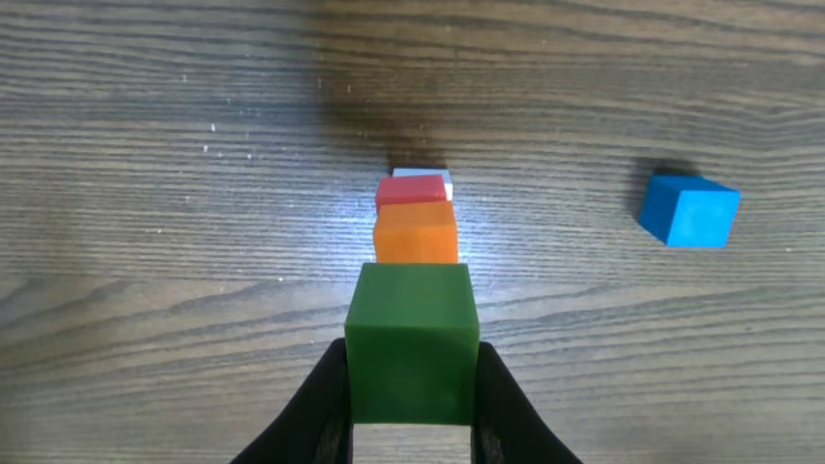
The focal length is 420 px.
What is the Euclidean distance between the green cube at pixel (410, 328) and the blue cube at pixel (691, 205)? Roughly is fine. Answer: Straight-line distance, the green cube at pixel (410, 328) to the blue cube at pixel (691, 205): 0.16 m.
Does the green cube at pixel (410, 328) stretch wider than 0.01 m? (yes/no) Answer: yes
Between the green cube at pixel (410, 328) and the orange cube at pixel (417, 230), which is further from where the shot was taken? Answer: Checking the orange cube at pixel (417, 230) against the green cube at pixel (410, 328), the farther from the camera turns out to be the orange cube.
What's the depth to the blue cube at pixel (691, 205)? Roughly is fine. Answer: The distance from the camera to the blue cube at pixel (691, 205) is 0.18 m.
